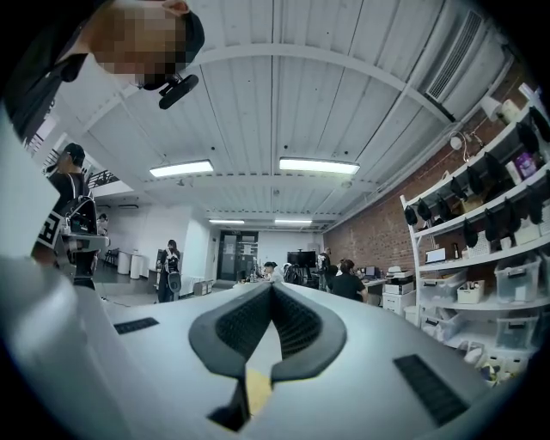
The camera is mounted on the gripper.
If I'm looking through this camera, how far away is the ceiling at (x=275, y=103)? 124 cm
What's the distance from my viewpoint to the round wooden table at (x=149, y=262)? not visible
